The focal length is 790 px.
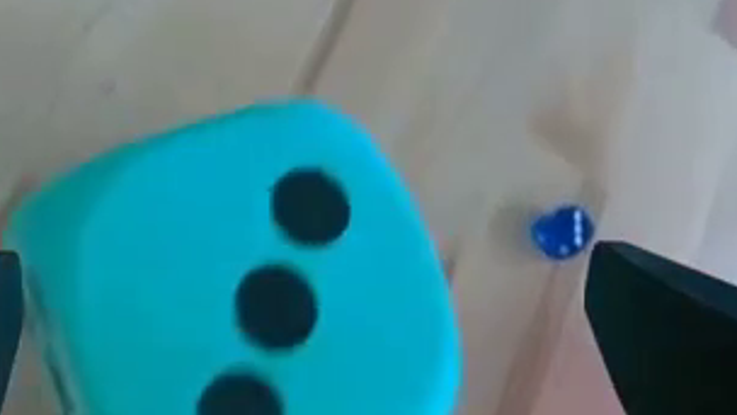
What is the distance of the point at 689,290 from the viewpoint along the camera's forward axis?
0.096 metres

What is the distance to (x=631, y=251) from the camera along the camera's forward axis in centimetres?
11.0

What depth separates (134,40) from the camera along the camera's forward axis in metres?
0.233

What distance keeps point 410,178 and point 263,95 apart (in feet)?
0.186

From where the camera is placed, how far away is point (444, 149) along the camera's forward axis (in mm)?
276

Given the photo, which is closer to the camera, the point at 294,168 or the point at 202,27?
the point at 294,168

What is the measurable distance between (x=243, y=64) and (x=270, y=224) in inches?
4.17

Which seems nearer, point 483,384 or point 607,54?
point 483,384

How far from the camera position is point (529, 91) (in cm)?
29.9

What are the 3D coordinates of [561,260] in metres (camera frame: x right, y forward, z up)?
(0.064, 0.283, -0.018)

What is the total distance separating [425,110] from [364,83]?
0.024 m

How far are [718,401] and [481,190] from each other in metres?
0.191

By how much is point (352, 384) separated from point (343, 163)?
4.4cm

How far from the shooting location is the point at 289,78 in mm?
255

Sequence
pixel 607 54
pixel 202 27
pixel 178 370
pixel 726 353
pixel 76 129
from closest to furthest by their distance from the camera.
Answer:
pixel 726 353, pixel 178 370, pixel 76 129, pixel 202 27, pixel 607 54

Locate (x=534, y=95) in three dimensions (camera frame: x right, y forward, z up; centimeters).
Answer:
(5.9, 30.0, 4.1)

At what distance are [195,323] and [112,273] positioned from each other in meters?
0.018

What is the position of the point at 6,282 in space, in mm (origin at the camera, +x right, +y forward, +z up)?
(-46, 96, -10)

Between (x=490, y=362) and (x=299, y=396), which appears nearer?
(x=299, y=396)

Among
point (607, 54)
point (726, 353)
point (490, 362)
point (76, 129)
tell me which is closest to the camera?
point (726, 353)

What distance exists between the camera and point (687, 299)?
0.095m

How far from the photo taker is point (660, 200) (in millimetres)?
316

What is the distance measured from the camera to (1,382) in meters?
0.095
